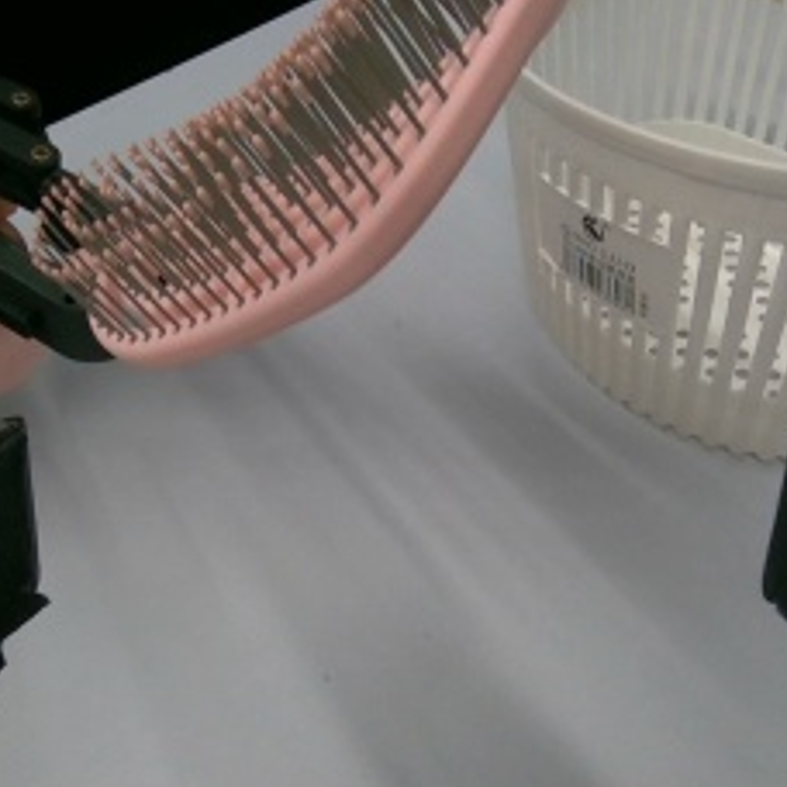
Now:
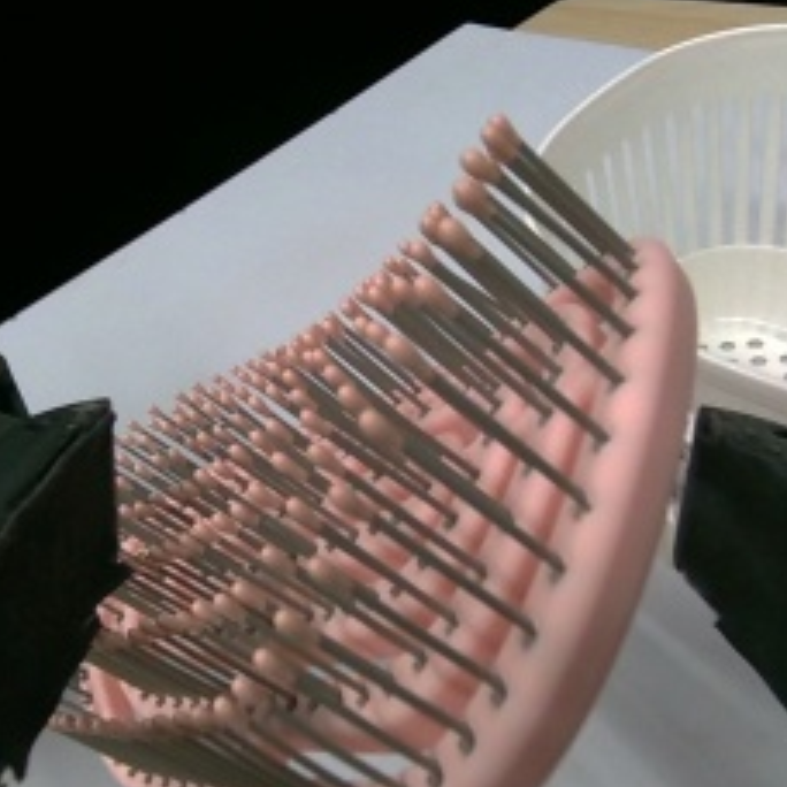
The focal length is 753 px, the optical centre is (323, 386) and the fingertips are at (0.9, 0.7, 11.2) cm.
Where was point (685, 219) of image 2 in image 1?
[634, 93]
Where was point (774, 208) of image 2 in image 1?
[709, 99]
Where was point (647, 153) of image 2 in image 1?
[608, 24]
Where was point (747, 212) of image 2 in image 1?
[686, 98]
